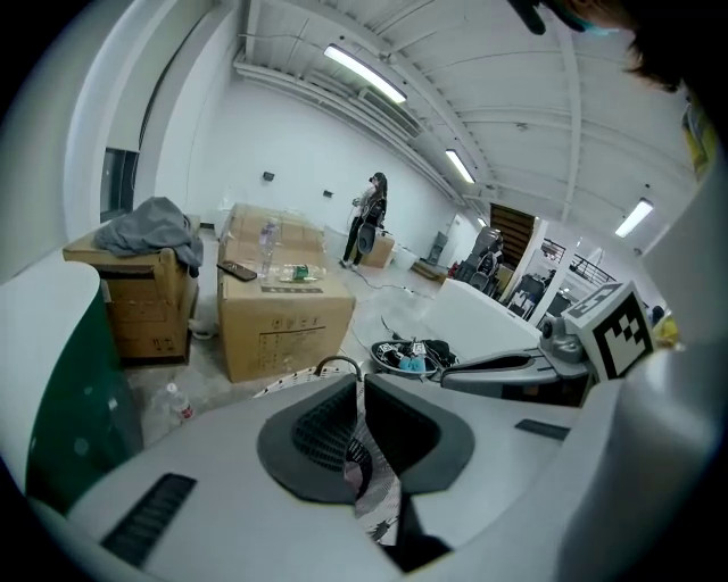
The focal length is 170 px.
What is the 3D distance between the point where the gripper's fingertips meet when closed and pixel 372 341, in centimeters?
118.5

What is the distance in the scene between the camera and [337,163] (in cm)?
265.1

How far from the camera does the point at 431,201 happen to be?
4187mm

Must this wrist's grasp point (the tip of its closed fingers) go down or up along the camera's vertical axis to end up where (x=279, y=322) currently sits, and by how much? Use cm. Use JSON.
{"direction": "down", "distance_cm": 5.2}

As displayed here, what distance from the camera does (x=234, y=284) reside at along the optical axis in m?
0.510

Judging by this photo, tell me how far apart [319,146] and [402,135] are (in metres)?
1.521

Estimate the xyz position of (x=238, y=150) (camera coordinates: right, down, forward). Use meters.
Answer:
(-1.780, -2.124, 1.788)

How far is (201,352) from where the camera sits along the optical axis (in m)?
0.643

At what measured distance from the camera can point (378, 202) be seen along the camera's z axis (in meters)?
2.088

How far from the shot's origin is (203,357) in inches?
24.73

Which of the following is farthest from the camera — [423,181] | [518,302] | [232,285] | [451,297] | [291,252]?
[423,181]

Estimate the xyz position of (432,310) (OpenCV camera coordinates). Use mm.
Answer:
(821, 195, 1803)

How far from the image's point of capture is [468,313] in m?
1.500

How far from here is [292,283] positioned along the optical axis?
2.228ft

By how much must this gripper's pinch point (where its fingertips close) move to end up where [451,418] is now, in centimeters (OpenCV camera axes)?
(2.7, -0.6, -5.9)

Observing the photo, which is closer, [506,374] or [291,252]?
[506,374]

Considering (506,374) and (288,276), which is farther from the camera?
(288,276)

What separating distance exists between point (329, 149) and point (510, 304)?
4487 mm

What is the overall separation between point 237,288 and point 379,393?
1.946 feet

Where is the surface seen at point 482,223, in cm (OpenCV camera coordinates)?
(427.6, -241.1, 491.2)

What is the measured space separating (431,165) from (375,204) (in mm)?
2805

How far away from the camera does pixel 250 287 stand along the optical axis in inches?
21.27

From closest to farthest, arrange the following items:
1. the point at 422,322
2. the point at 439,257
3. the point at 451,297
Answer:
1. the point at 451,297
2. the point at 422,322
3. the point at 439,257

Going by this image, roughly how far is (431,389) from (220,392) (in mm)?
855

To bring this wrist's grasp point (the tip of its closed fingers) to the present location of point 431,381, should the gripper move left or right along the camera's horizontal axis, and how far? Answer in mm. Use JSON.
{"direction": "right", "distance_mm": 495}

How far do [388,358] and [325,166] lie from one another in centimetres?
316.6

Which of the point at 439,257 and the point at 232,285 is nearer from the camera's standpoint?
the point at 232,285
